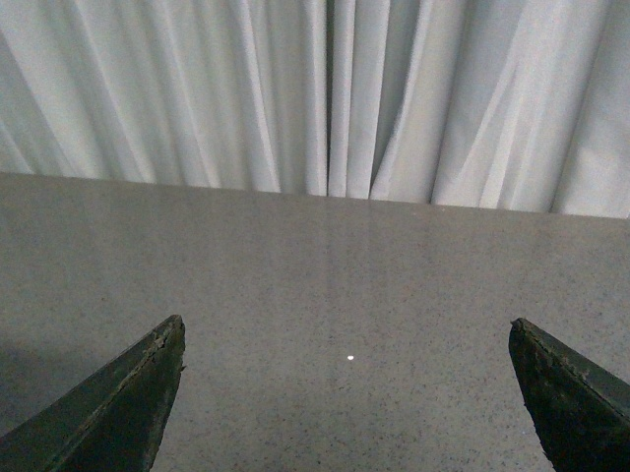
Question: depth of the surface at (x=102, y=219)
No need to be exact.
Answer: Estimated at 65 centimeters.

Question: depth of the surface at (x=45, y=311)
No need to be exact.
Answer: Estimated at 46 centimeters.

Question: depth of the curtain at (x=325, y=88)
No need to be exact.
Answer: Estimated at 59 centimeters.

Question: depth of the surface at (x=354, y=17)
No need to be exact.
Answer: Estimated at 51 centimeters.

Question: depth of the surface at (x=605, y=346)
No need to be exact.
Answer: Estimated at 39 centimeters.

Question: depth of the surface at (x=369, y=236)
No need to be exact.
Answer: Estimated at 59 centimeters.

